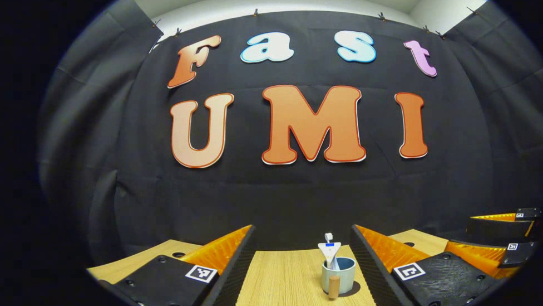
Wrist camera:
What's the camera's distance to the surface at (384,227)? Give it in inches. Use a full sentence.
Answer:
The surface at (384,227) lies at roughly 20.8 in from the camera.
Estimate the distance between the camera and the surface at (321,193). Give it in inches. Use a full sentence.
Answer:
The distance between the lens and the surface at (321,193) is 22.4 in.
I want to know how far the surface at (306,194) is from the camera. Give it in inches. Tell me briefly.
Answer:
The camera depth at the surface at (306,194) is 22.6 in.
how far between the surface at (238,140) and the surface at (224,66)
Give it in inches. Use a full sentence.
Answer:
The 3D distance between the surface at (238,140) and the surface at (224,66) comes to 14.9 in.
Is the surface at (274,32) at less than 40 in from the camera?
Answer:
yes
